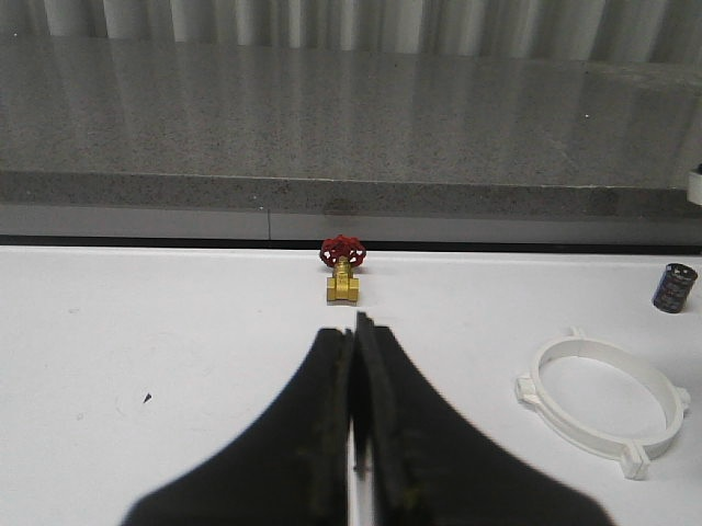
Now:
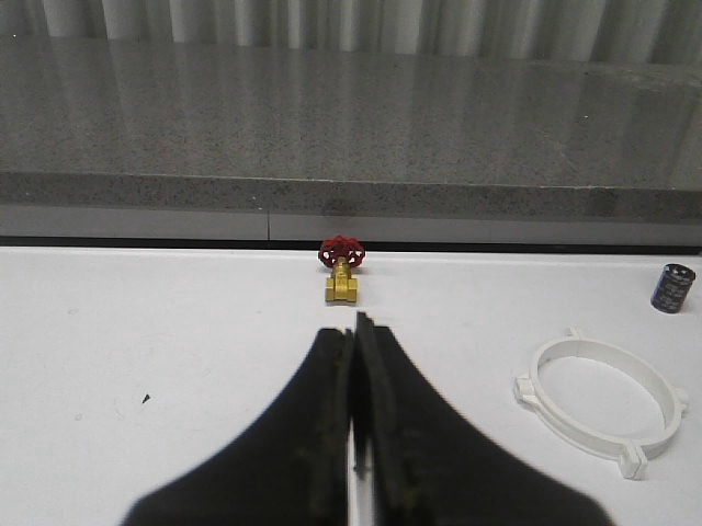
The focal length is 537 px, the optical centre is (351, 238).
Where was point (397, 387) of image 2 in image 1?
on the gripper
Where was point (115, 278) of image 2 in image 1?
[116, 278]
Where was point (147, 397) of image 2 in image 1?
[148, 396]
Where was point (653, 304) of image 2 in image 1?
[654, 304]
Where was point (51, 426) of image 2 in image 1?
[52, 426]
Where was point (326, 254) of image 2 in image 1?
[327, 254]
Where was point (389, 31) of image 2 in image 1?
[390, 30]
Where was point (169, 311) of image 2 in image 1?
[170, 311]
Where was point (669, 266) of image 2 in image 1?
[671, 266]
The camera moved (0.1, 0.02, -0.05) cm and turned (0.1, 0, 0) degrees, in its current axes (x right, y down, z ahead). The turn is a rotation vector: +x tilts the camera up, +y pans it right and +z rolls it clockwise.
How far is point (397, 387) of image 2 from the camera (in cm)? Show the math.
Match in image 1: it moves with the camera, so can't triangulate
Depth by eye ~ 9.3 cm
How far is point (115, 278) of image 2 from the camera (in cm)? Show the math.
Match in image 1: (116, 278)
Lens distortion: small
With the camera's turn undone = (116, 278) rotated by (-0.1, 0, 0) degrees = (116, 279)
Disparity in x = 116 - 115 = 1 px, too small to triangulate
Depth by eye ~ 59.1 cm
